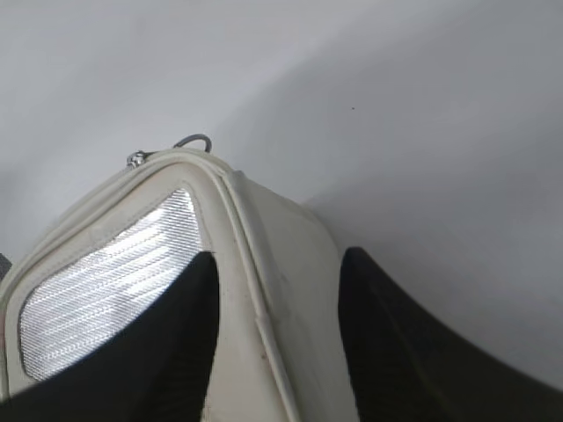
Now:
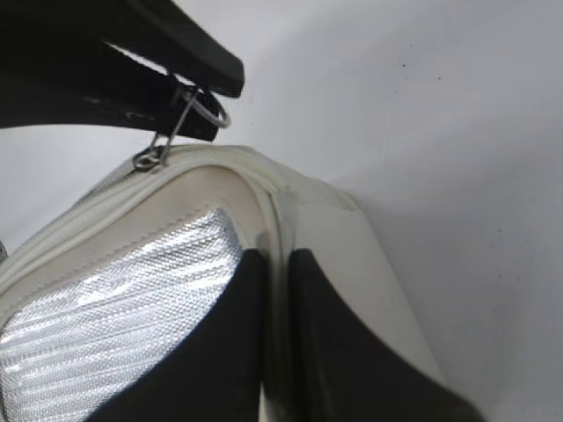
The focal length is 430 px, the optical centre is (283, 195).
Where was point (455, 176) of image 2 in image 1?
[391, 191]
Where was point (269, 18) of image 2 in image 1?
[247, 74]
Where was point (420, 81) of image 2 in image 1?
[362, 119]
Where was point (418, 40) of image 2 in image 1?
[360, 88]
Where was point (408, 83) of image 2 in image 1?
[353, 120]
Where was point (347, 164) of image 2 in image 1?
[308, 186]
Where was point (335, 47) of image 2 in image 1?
[298, 95]
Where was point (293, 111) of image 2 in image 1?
[265, 146]
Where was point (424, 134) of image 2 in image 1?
[367, 159]
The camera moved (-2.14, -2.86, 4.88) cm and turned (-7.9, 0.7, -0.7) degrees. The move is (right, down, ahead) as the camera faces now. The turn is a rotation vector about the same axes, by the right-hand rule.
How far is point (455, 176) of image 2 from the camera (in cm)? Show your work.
Match in image 1: (391, 191)
Lens distortion: small
With the camera's turn undone = (391, 191) rotated by (7.9, -0.7, 0.7) degrees = (387, 133)
Shift in x = 387 − 455 = -68 px
Pixels from centre = 387 − 283 = 104 px
Depth = (focal length × move right − pixels from centre × move ahead) / shift = (430 × (-2.14) − 104 × 4.88) / (-68) = (-920.2 − 507.52) / (-68) = -1427.72 / (-68) = 21.0 cm
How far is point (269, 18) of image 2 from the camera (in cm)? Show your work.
Match in image 1: (247, 74)
Lens distortion: small
With the camera's turn undone = (247, 74) rotated by (7.9, -0.7, 0.7) degrees = (242, 6)
Shift in x = 242 − 269 = -27 px
Pixels from centre = 242 − 283 = -41 px
Depth = (focal length × move right − pixels from centre × move ahead) / shift = (430 × (-2.14) − (-41) × 4.88) / (-27) = (-920.2 − (-200.08)) / (-27) = -720.12 / (-27) = 26.7 cm
